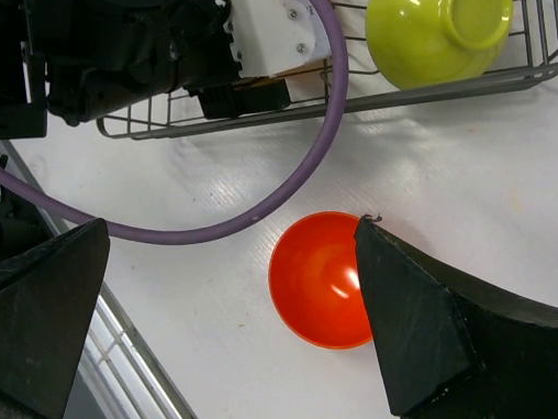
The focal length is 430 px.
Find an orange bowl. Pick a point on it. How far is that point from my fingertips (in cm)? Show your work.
Where the fingertips would meet: pixel (229, 230), depth ≈ 14.9 cm
Orange bowl: pixel (313, 277), depth ≈ 39.7 cm
Forward = object depth - fingertip depth = 39.7 - 14.9 = 24.8 cm
Right of the fingertips ≈ 6.9 cm
Down from the fingertips ≈ 7.4 cm
Distance = √(forward² + right² + down²) = √(24.8² + 6.9² + 7.4²) = 26.8 cm
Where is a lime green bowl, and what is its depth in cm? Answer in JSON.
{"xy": [439, 8], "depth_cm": 28.7}
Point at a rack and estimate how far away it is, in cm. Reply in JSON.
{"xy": [547, 41], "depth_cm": 35.2}
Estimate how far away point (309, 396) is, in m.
0.41
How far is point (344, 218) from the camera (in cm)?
36.7
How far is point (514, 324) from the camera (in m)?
0.06
